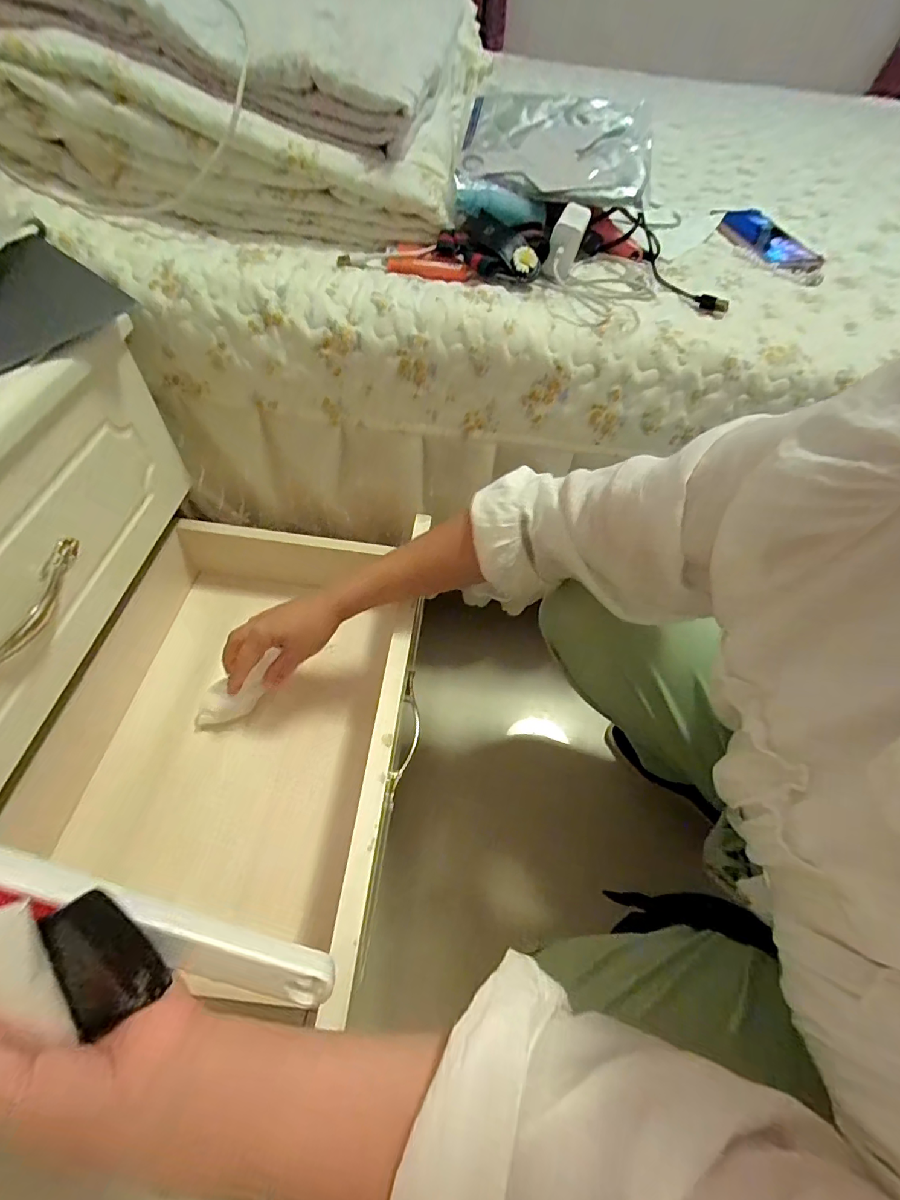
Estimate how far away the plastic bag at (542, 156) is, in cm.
48.4
